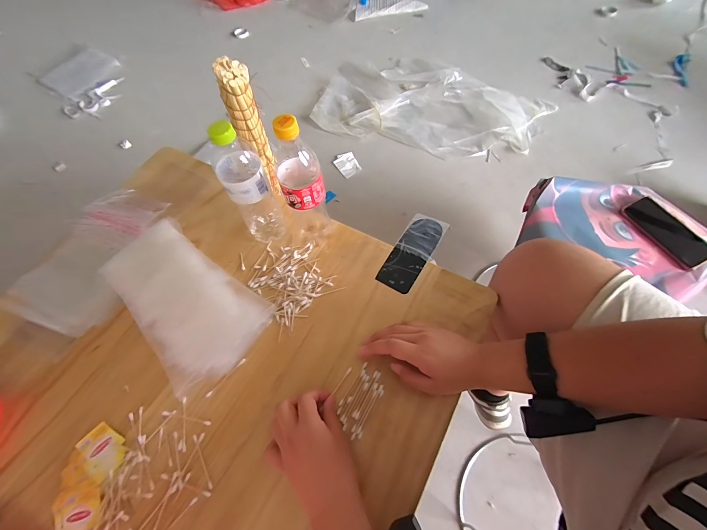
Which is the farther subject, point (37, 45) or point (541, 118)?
point (37, 45)

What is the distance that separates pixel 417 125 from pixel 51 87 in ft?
5.858

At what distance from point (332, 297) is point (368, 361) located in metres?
0.117

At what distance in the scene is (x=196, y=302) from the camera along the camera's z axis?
1.558ft

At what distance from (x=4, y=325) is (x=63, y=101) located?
1.544 meters

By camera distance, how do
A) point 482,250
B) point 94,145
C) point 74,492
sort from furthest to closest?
1. point 94,145
2. point 482,250
3. point 74,492

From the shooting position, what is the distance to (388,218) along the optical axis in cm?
119.8

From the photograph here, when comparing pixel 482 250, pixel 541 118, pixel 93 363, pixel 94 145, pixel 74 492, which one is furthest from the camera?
pixel 94 145

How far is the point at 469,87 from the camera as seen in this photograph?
137.7cm

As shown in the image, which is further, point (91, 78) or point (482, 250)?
point (91, 78)

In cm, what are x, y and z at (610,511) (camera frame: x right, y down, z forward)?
(27.5, 26.4, 33.4)

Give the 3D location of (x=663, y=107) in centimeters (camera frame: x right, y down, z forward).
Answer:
(114.3, -58.0, 115.6)

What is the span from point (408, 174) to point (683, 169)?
3.133 feet

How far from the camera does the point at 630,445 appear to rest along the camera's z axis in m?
0.343

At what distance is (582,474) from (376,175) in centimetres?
110.4

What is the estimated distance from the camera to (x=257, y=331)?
1.570 ft

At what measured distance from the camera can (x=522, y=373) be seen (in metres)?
0.367

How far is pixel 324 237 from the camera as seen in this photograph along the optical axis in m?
0.568

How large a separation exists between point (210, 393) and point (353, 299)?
252mm

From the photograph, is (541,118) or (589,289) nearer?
(589,289)

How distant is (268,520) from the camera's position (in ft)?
1.277

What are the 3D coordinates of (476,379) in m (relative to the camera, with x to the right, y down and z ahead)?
(0.150, 0.140, 0.382)

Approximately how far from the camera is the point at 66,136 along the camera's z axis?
139.7cm
